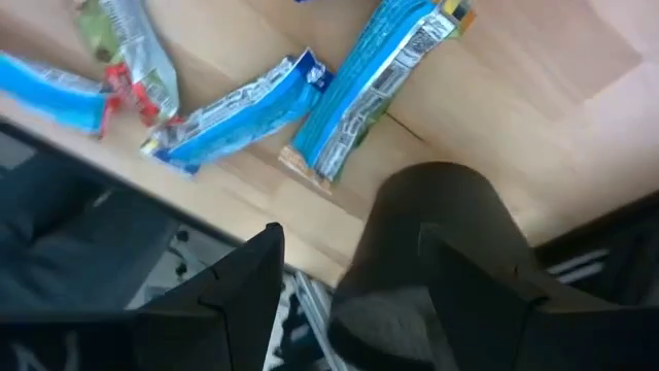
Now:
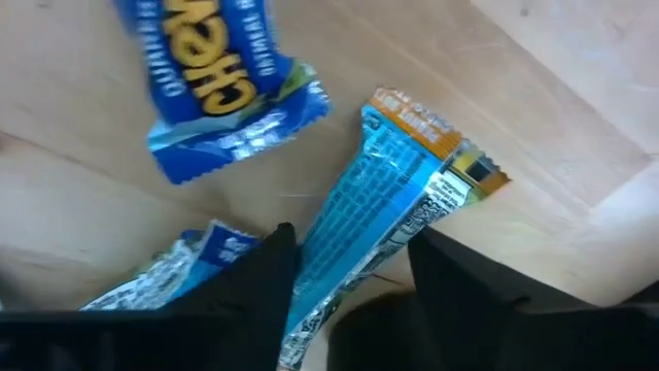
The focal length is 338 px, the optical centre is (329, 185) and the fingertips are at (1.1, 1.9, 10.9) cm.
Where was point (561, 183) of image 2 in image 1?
[554, 63]
